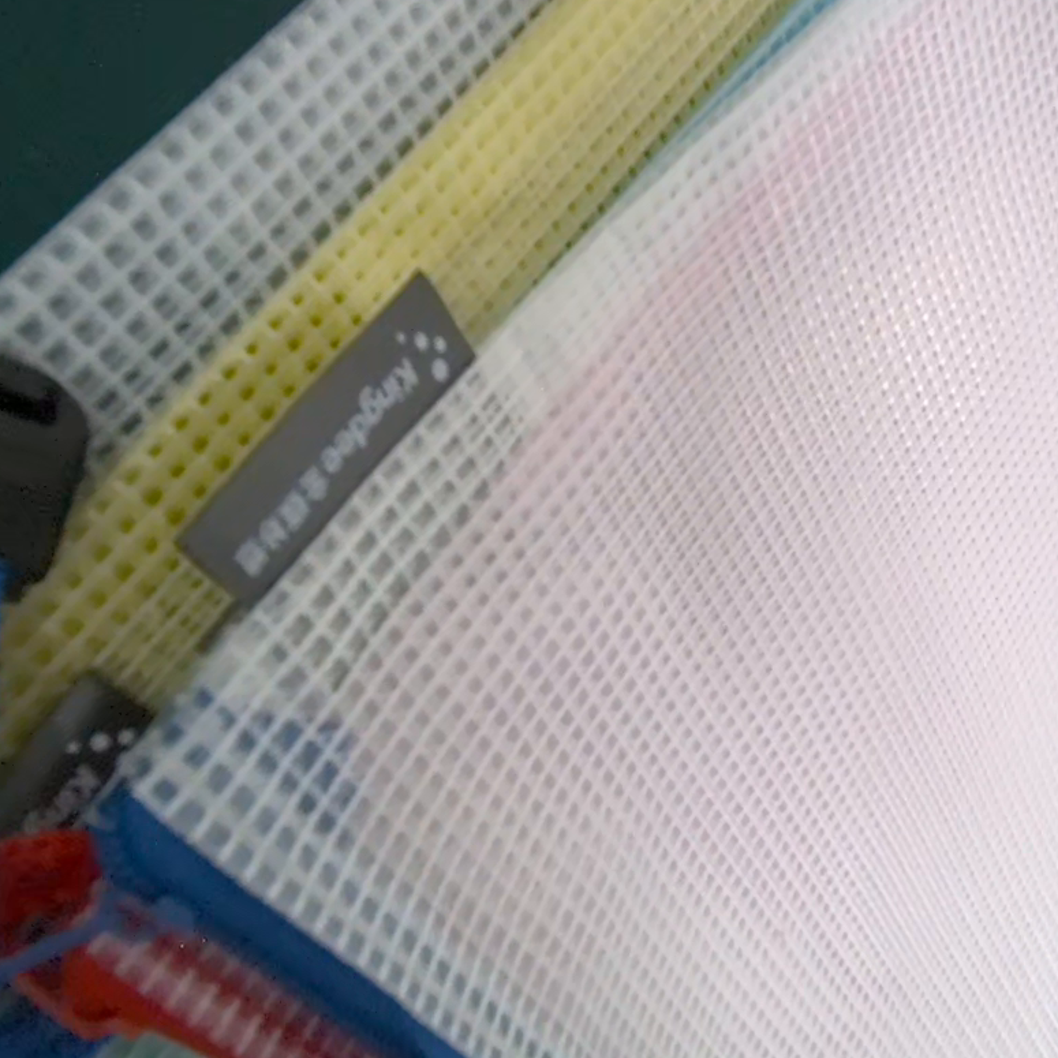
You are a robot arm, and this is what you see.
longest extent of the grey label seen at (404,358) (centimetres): 4
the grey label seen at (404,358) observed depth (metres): 0.10
